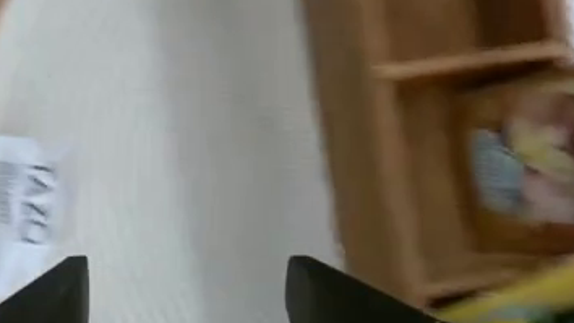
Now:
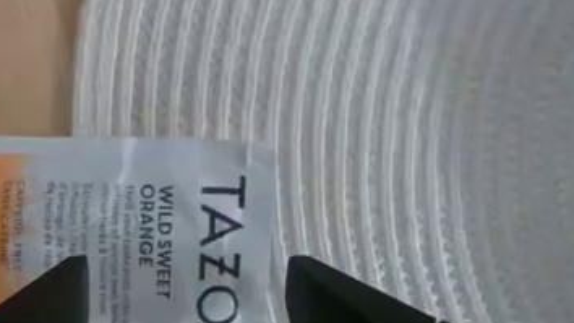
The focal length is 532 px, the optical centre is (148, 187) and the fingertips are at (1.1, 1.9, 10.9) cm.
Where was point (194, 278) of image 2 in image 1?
[21, 214]
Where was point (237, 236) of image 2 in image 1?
[50, 194]
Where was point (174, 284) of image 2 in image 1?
[10, 216]
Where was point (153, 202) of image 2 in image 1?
[4, 171]
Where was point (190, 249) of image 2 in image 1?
[21, 198]
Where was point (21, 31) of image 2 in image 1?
out of view
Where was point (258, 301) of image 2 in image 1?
[57, 232]
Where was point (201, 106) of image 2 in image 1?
[35, 119]
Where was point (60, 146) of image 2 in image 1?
out of view
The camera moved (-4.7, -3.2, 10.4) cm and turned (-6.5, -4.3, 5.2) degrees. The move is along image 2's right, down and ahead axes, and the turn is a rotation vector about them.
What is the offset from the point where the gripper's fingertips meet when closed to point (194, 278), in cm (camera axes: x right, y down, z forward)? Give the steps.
In image 1: (21, 214)
Lens distortion: small
With the camera's turn undone = (21, 214) rotated by (6.5, 4.3, -5.2) degrees = (63, 163)
Shift in x = 63 - 194 = -131 px
Pixels from centre = 63 - 148 = -85 px
Depth = (focal length * move right - pixels from centre * move ahead) / shift = (532 * (-4.7) - (-85) * 10.4) / (-131) = (-2500.4 - (-884)) / (-131) = -1616.4 / (-131) = 12.3 cm
Right of the camera = (x - centre x) * depth / focal length = (194 - 148) * 12.3 / 532 = 1.1 cm
Down from the camera = (y - centre y) * depth / focal length = (278 - 187) * 12.3 / 532 = 2.1 cm
Offset = (right, down, depth) - fingertips = (1.1, 2.1, 12.3) - (1.1, 1.9, 10.9) = (0.0, 0.2, 1.4) cm
If I closed now, would that point be between the fingertips? maybe
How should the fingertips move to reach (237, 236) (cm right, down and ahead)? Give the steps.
In image 1: (50, 194)
Lens distortion: small
With the camera's turn undone = (50, 194) rotated by (6.5, 4.3, -5.2) degrees = (89, 141)
Shift in x = 89 - 237 = -148 px
Pixels from centre = 89 - 148 = -59 px
Depth = (focal length * move right - pixels from centre * move ahead) / shift = (532 * (-4.7) - (-59) * 10.4) / (-148) = (-2500.4 - (-613.6)) / (-148) = -1886.8 / (-148) = 12.7 cm
Right of the camera = (x - centre x) * depth / focal length = (237 - 148) * 12.7 / 532 = 2.1 cm
Down from the camera = (y - centre y) * depth / focal length = (236 - 187) * 12.7 / 532 = 1.2 cm
Offset = (right, down, depth) - fingertips = (2.1, 1.2, 12.7) - (1.1, 1.9, 10.9) = (1.0, -0.7, 1.8) cm
If I closed now, would that point be between the fingertips? no
